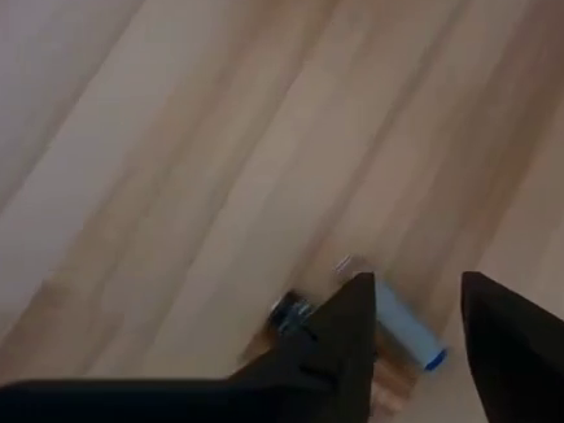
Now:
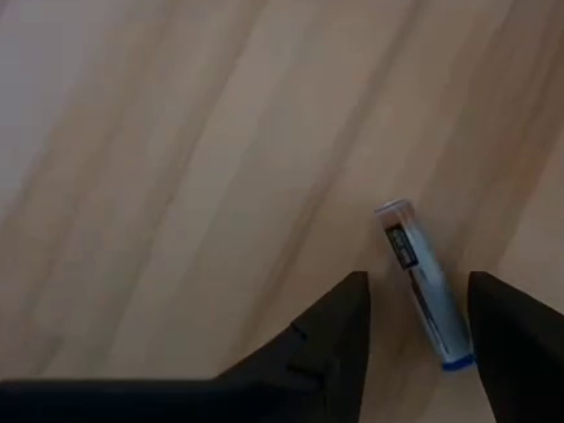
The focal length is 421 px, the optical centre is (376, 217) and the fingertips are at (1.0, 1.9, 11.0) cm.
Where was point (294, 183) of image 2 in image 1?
[309, 220]
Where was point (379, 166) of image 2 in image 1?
[372, 212]
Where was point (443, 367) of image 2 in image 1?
[424, 367]
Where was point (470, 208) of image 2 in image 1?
[442, 248]
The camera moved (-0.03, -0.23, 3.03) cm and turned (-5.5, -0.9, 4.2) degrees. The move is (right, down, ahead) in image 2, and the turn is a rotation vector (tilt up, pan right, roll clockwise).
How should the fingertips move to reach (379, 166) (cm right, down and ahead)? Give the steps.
Same point in image 1: (372, 212)
Lens distortion: small
With the camera's turn undone = (372, 212) rotated by (5.5, 0.9, -4.2) degrees = (377, 172)
Disparity in y = 172 − 166 = 6 px, too small to triangulate
Depth by eye ≈ 10.3 cm
Right of the camera = (x − centre x) × depth ÷ focal length = (379 − 376) × 10.3 ÷ 421 = 0.1 cm
Down from the camera = (y − centre y) × depth ÷ focal length = (166 − 217) × 10.3 ÷ 421 = -1.2 cm
From the fingertips = (right, down, depth) − fingertips = (0.1, -1.2, 10.3) − (1.0, 1.9, 11.0) = (-0.9, -3.1, -0.7) cm
Between the fingers? no
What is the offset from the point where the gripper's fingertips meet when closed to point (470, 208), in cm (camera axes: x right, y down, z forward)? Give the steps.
Same point in image 1: (442, 248)
Lens distortion: small
With the camera's turn undone = (442, 248) rotated by (5.5, 0.9, -4.2) degrees = (449, 202)
Disparity in x = 449 − 470 = -21 px
Pixels from centre = 449 − 376 = 73 px
Depth = (focal length × move right − pixels from centre × move ahead) ÷ disparity = (421 × (-0.03) − 73 × 3.03) ÷ (-21) = (-12.63 − 221.19) ÷ (-21) = -233.82 ÷ (-21) = 11.1 cm
Right of the camera = (x − centre x) × depth ÷ focal length = (470 − 376) × 11.1 ÷ 421 = 2.5 cm
Down from the camera = (y − centre y) × depth ÷ focal length = (208 − 217) × 11.1 ÷ 421 = -0.2 cm
From the fingertips = (right, down, depth) − fingertips = (2.5, -0.2, 11.1) − (1.0, 1.9, 11.0) = (1.5, -2.1, 0.1) cm
Between the fingers? no
